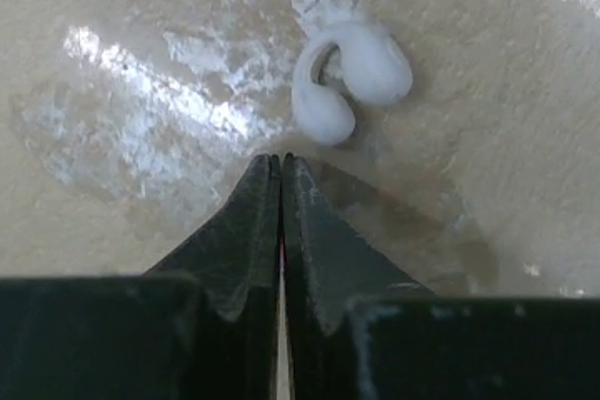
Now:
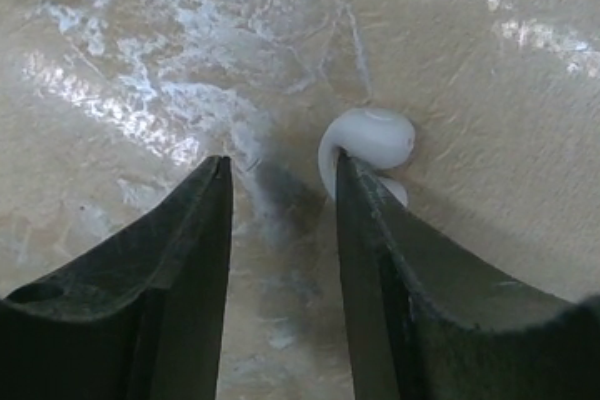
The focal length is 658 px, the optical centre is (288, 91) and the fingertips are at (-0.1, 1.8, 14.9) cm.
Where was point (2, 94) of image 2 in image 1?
out of view
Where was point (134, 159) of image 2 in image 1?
[180, 8]
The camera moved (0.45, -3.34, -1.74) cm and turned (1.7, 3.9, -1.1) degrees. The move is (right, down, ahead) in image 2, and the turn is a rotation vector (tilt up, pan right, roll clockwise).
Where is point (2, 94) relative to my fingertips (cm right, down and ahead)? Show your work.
In image 1: out of view, so can't triangulate
Depth by eye ≈ 17.8 cm
Right of the camera = (x - centre x) * depth / focal length = (2 - 288) * 17.8 / 658 = -7.7 cm
Down from the camera = (y - centre y) * depth / focal length = (94 - 91) * 17.8 / 658 = 0.1 cm
From the fingertips = (right, down, depth) - fingertips = (-7.7, 0.1, 17.8) - (-0.1, 1.8, 14.9) = (-7.6, -1.7, 2.9) cm
Between the fingers? no
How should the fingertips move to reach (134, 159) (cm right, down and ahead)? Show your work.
In image 1: (180, 8)
Lens distortion: small
Corrected for the turn = (180, 8) rotated by (-1.7, -3.9, 1.1) degrees = (135, 24)
Disparity in y = 24 - 159 = -135 px
Pixels from centre = 24 - 91 = -67 px
Depth = (focal length * move down - pixels from centre * move ahead) / disparity = (658 * (-3.34) - (-67) * (-1.74)) / (-135) = (-2197.72 - 116.58) / (-135) = -2314.3 / (-135) = 17.1 cm
Right of the camera = (x - centre x) * depth / focal length = (134 - 288) * 17.1 / 658 = -4.0 cm
Down from the camera = (y - centre y) * depth / focal length = (159 - 91) * 17.1 / 658 = 1.8 cm
From the fingertips = (right, down, depth) - fingertips = (-4.0, 1.8, 17.1) - (-0.1, 1.8, 14.9) = (-3.9, 0.0, 2.2) cm
Between the fingers? maybe
